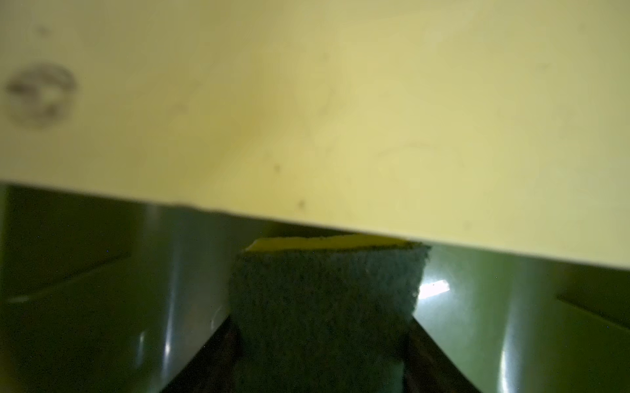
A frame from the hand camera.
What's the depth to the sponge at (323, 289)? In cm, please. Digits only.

6.6

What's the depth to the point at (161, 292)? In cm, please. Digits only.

9.4

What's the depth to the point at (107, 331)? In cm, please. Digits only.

7.8

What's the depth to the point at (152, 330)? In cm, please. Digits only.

9.3

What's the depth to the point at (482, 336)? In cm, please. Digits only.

10.4

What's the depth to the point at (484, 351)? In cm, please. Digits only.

10.4

